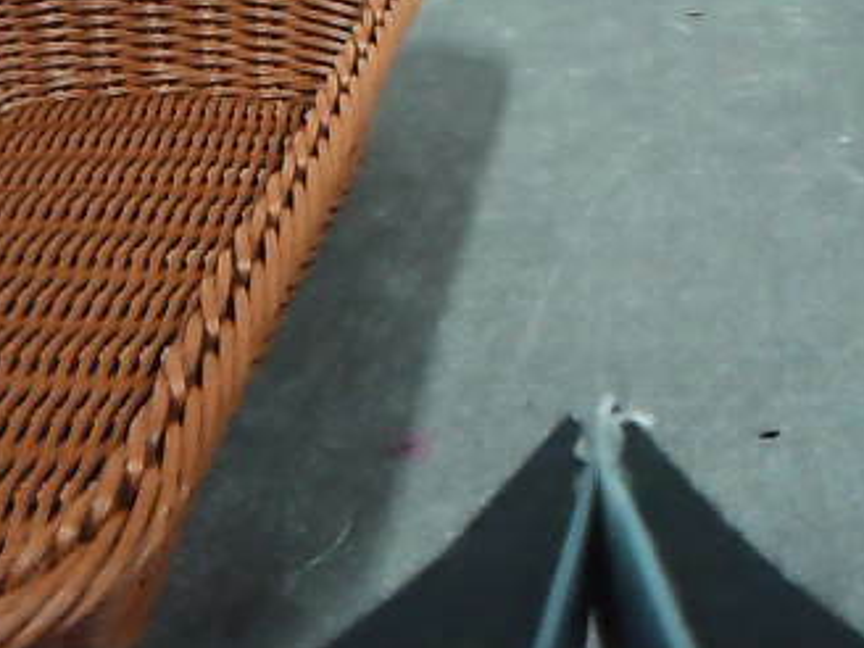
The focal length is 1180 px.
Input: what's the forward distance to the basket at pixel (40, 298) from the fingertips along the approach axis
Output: about 17.6 cm
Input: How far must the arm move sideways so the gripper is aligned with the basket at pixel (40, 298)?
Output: left by 15.3 cm
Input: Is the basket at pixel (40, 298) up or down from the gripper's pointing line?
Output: down
